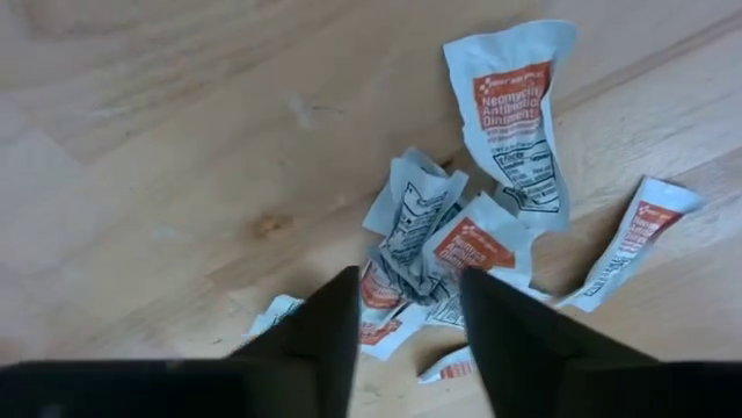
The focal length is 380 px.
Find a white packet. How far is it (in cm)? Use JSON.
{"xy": [503, 63], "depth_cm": 9.0}
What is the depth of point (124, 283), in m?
0.12
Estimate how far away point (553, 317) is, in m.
0.07
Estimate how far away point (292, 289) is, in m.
0.13
